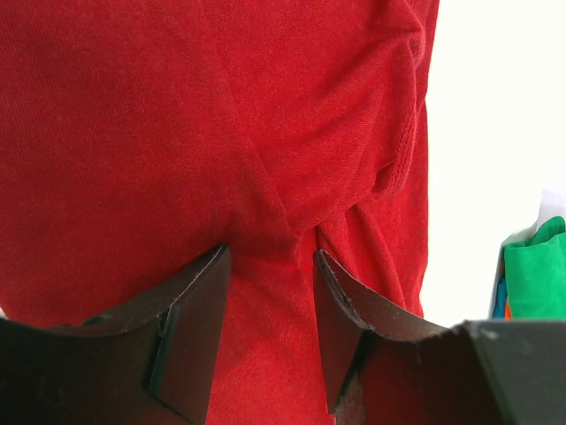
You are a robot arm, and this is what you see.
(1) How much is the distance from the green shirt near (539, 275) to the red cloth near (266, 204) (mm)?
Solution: 420 mm
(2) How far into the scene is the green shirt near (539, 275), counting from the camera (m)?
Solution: 0.410 m
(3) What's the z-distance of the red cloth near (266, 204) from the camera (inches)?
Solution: 5.5 in
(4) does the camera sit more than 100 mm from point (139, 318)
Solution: no
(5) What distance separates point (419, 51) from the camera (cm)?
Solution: 17.8 cm
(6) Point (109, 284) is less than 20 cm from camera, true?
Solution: yes
